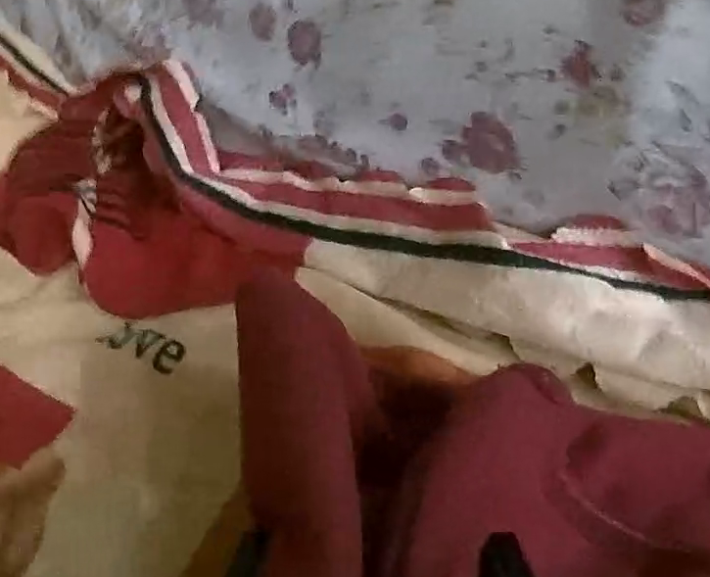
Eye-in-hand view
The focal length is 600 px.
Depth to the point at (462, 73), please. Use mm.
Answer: about 223 mm
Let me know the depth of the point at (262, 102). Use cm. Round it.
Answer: about 28 cm
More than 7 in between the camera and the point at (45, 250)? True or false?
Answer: true
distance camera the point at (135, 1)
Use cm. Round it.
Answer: about 29 cm
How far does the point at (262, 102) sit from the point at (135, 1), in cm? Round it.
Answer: about 11 cm
